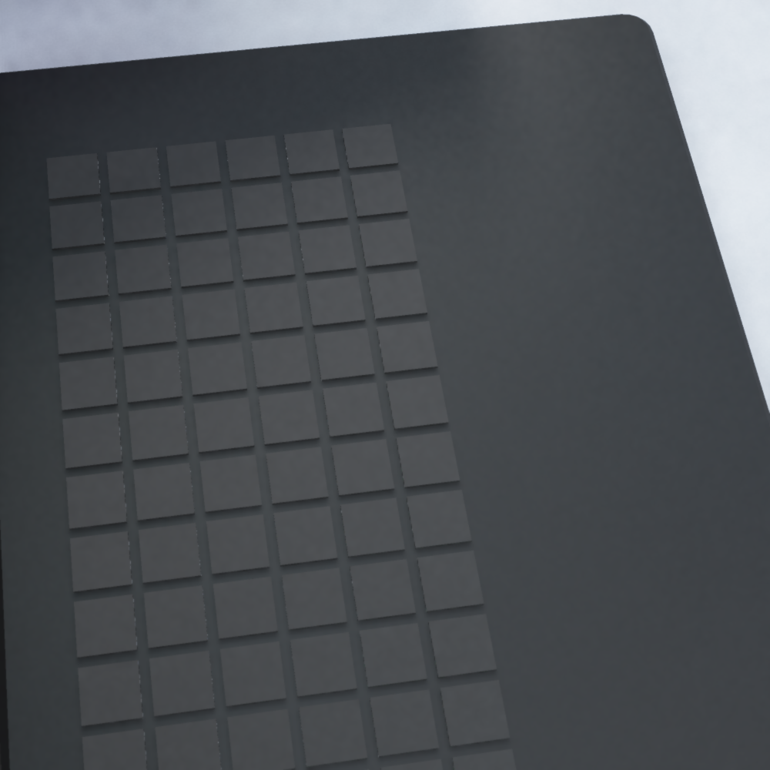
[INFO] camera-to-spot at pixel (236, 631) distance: 43.1 cm
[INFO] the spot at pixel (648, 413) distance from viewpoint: 47.0 cm
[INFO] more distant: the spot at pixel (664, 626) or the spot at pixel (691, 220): the spot at pixel (691, 220)
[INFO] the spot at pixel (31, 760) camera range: 41.3 cm
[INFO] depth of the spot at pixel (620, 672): 43.0 cm
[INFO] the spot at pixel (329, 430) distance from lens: 46.2 cm
